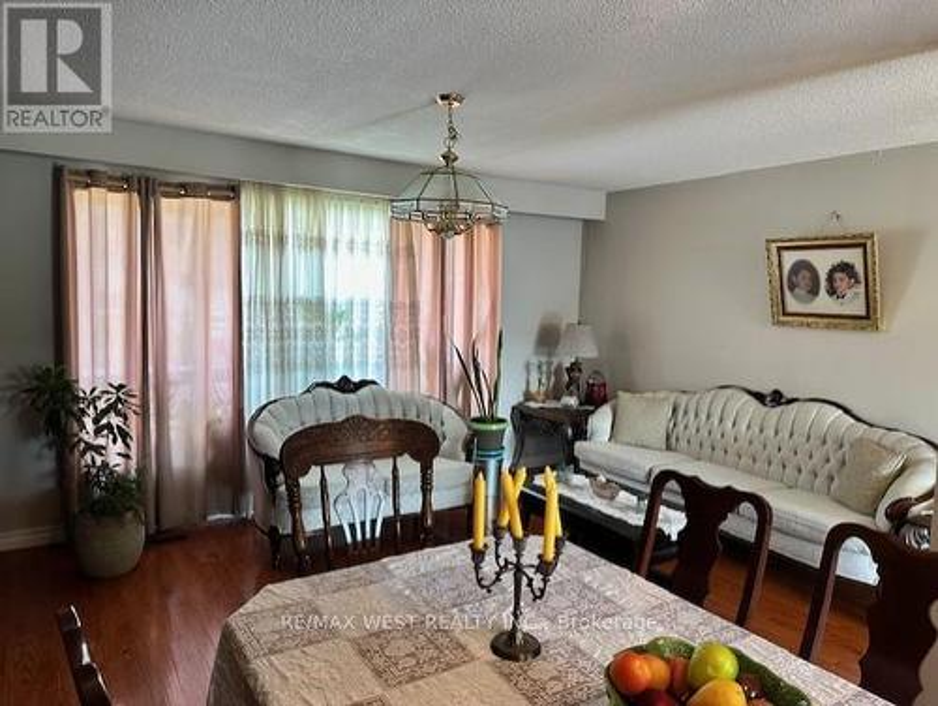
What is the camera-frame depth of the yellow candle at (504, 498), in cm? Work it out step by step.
Opposite edges: (507, 468), (503, 528)
Actual span parallel to the image plane: about 13.3 cm
Span in the image = sqrt((507 - 503)^2 + (528 - 468)^2) = 60 px
Focal length: about 640 px
Depth = focal length * actual span / span in the image = 640 * 13.3 / 60 = 141.9 cm
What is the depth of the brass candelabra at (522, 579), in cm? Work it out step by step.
Opposite edges: (505, 530), (505, 659)
Actual span parallel to the image plane: about 28.8 cm
Span in the image = 659 - 530 = 129 px
Depth = focal length * actual span / span in the image = 640 * 28.8 / 129 = 142.9 cm
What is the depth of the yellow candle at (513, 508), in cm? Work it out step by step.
Opposite edges: (518, 469), (516, 539)
Actual span parallel to the image plane: about 15.2 cm
Span in the image = sqrt((518 - 516)^2 + (539 - 469)^2) = 70 px
Depth = focal length * actual span / span in the image = 640 * 15.2 / 70 = 139.0 cm
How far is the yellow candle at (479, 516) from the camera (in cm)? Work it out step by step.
Opposite edges: (481, 472), (478, 551)
Actual span parallel to the image plane: about 17.8 cm
Span in the image = sqrt((481 - 478)^2 + (551 - 472)^2) = 79 px
Depth = focal length * actual span / span in the image = 640 * 17.8 / 79 = 144.2 cm
